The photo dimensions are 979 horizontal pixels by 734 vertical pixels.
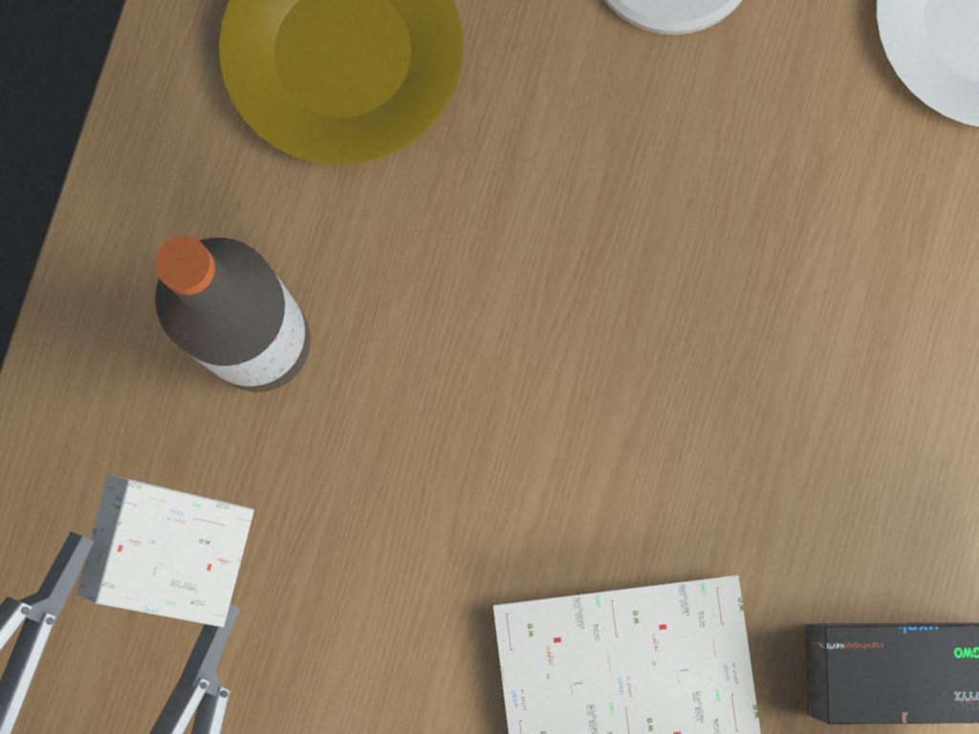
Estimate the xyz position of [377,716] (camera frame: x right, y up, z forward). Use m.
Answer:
(-0.079, -0.247, 1.189)

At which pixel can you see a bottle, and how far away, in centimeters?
(230, 312), 99.8 centimeters

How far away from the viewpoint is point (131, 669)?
119.4 cm

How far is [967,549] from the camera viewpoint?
1.203 m

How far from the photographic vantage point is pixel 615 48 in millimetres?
1250

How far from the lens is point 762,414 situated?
1.215m

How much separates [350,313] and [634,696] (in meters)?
0.340

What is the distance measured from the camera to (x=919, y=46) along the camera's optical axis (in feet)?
4.070

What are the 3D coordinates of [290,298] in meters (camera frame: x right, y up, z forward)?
(-0.132, 0.045, 1.117)

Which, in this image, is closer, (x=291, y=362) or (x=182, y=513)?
(x=182, y=513)

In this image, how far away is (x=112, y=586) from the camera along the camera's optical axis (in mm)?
921

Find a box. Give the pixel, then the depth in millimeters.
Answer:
(164, 551), 938 millimeters

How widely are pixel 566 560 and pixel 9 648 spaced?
0.401 m

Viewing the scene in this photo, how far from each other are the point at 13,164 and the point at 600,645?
123.1 centimetres

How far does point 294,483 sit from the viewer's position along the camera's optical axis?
3.970 ft

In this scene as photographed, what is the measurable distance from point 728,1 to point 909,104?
6.09 inches

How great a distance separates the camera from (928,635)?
112.1 cm

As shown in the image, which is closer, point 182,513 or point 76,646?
point 182,513

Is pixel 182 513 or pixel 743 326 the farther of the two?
pixel 743 326
